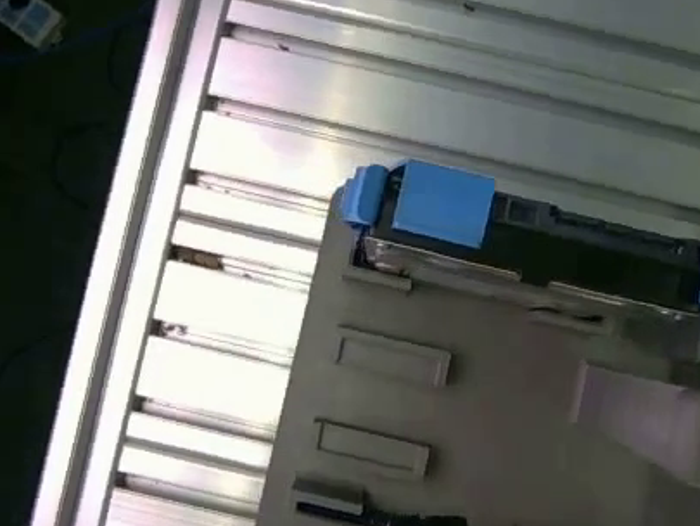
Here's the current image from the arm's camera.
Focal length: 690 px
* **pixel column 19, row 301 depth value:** 117.8 centimetres
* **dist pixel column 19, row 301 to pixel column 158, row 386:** 94.5 centimetres
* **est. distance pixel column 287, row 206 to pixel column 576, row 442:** 18.8 centimetres
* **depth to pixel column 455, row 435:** 33.6 centimetres
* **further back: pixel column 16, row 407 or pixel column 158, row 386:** Pixel column 16, row 407
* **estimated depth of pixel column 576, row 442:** 33.4 centimetres
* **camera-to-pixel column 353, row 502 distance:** 31.6 centimetres
